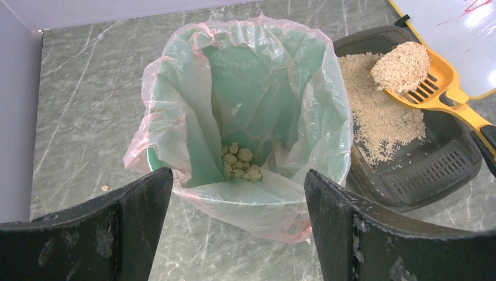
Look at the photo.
Query: What is the projected distance from the fingertips to the scoop along the approach direction (centimeters)?
Result: ~24.3 cm.
Query: How should I move, left or right, to get my gripper in line with the scoop?
Result: Right.
